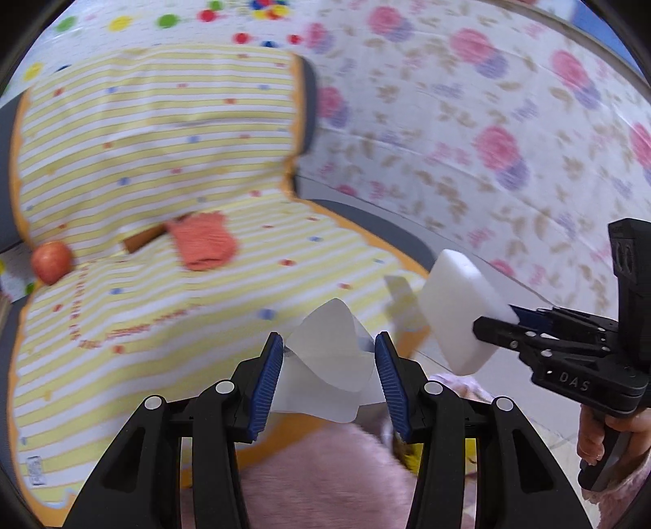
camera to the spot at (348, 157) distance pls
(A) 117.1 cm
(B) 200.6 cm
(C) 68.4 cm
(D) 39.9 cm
C
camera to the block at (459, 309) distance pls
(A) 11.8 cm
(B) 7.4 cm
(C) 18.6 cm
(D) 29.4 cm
C
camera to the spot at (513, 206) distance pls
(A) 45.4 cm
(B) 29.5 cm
A
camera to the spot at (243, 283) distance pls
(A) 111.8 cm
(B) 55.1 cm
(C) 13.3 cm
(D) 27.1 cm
D
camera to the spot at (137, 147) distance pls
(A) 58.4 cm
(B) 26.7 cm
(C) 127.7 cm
B
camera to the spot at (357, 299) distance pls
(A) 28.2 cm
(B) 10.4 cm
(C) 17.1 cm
A
